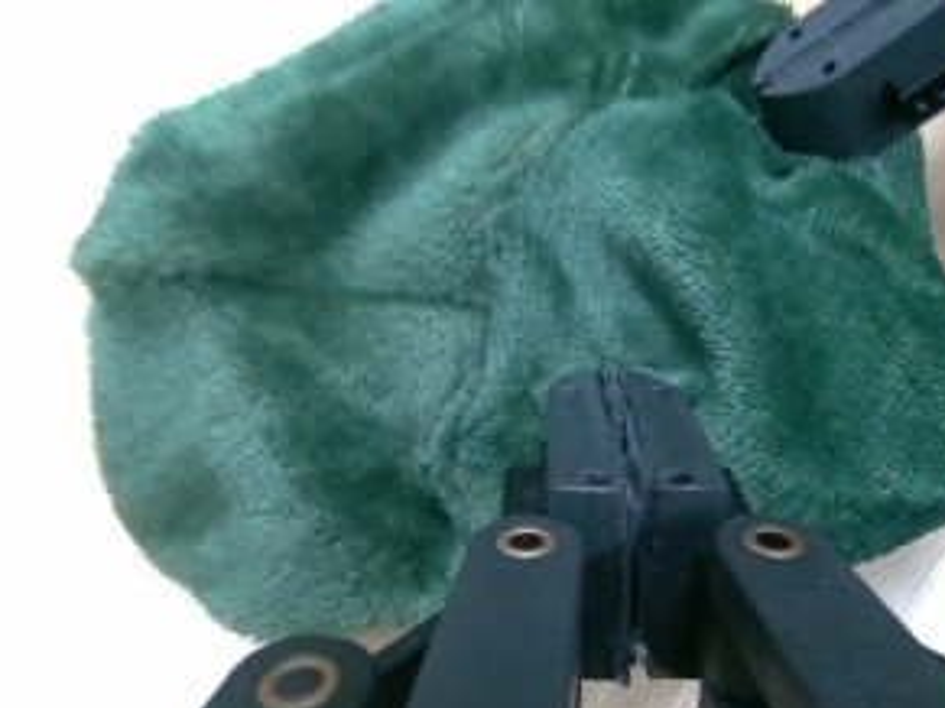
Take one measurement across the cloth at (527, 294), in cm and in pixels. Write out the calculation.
Physical size ≈ 14.3 cm
Opposite edges: (93, 357), (929, 236)
Size in pixels = √((929 - 93)² + (357 - 236)²) = 845 px
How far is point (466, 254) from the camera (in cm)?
13.7
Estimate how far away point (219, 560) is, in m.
0.11
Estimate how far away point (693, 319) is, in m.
0.13
